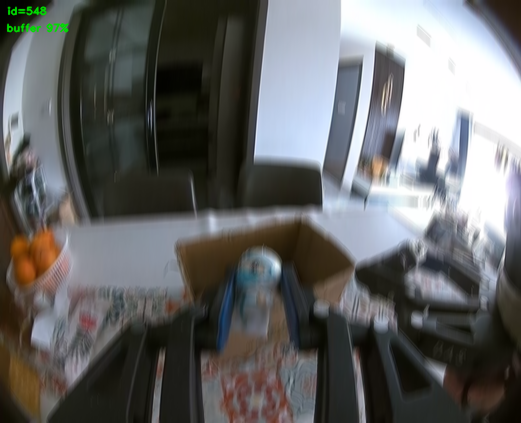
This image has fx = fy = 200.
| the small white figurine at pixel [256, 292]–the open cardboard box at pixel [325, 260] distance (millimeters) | 261 |
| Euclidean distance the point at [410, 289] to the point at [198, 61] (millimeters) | 3450 |
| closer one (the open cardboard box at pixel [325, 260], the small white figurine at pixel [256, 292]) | small white figurine |
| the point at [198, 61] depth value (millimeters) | 2246 |
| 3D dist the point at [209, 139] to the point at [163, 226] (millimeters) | 1180 |
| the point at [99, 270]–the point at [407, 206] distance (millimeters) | 3686 |
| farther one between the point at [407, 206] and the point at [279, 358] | point at [407, 206] |
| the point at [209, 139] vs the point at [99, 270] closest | point at [99, 270] |
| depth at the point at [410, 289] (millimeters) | 90 |
